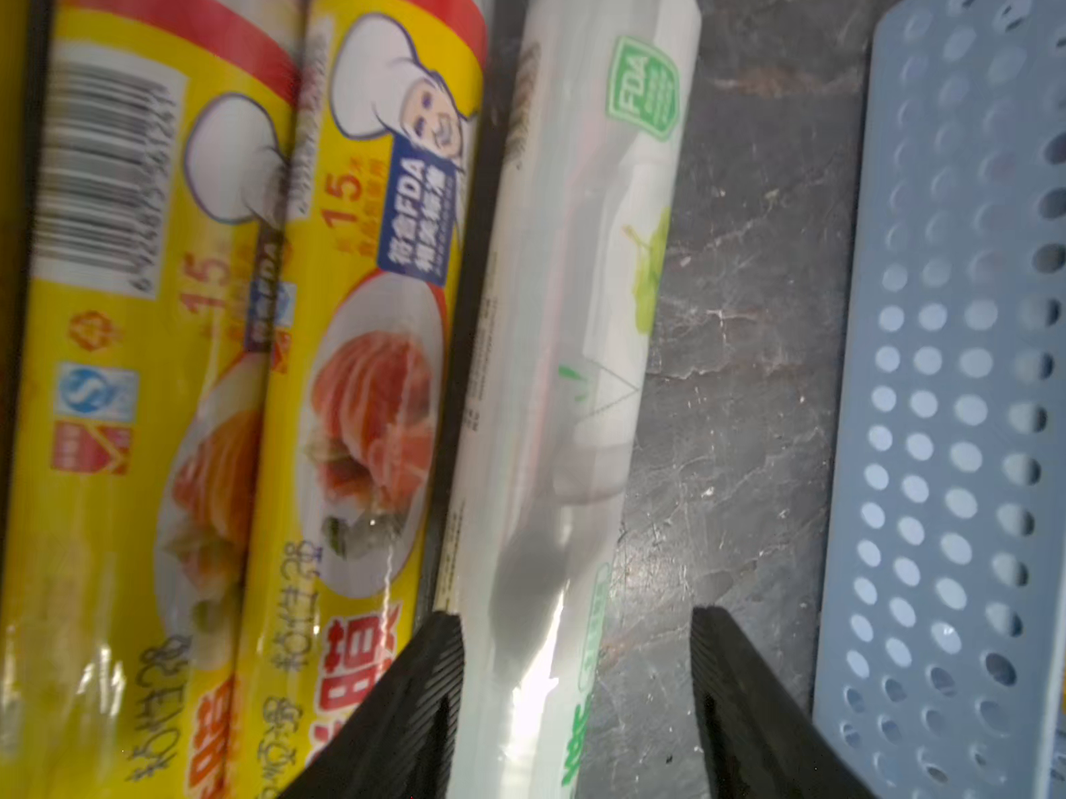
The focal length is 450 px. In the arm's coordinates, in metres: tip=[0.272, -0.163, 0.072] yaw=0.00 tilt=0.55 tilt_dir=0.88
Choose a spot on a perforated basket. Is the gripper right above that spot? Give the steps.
Perforated basket: at (1005, 78)
Going straight down, the gripper lands at: (543, 599)
Error right in the image ≈ 0.154 m
Error up in the image ≈ 0.139 m
Image right, in the arm's axes = (cos(yaw), sin(yaw)) = (cos(0.00), sin(0.00)) = (1.000, 0.000)
Image up, in the arm's axes = (-sin(yaw), cos(yaw)) = (0.000, 1.000)
Move = error right × image right + error up × image up = 0.154 × (1.000, 0.000) + 0.139 × (0.000, 1.000) = (0.154, 0.139) m
New position = tip + move = (0.272, -0.163) + (0.154, 0.139) = (0.426, -0.024) m
Length of the move = √(0.154² + 0.139²) = 0.207 m
Lined up (within 0.02 m)? 0.207 ≥ 0.02, so no
